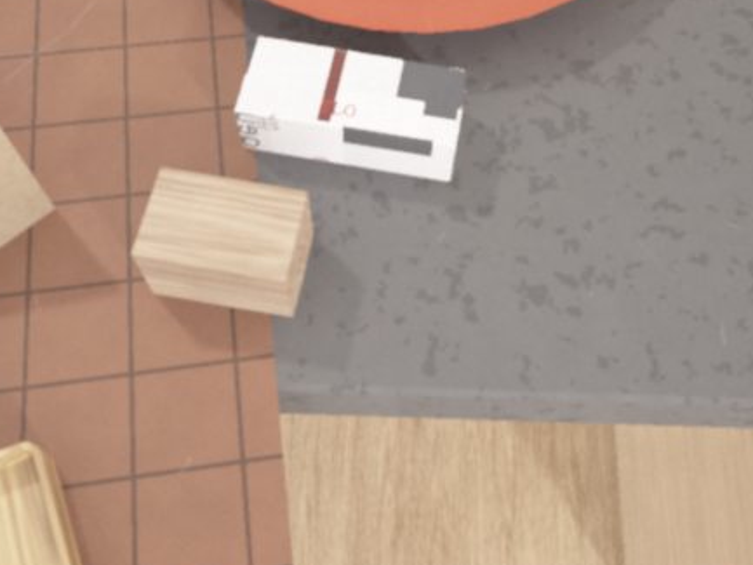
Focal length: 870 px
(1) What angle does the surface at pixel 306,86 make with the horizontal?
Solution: 0°.
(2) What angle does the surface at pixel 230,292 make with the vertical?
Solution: 0°.
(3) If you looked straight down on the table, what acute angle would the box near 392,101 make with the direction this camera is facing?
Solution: 80°.
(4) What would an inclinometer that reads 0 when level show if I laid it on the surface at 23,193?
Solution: 90°.
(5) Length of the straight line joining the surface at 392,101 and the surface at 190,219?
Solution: 76 millimetres.
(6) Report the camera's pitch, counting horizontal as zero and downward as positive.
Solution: 66°.
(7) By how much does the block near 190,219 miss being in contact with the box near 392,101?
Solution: 28 millimetres.
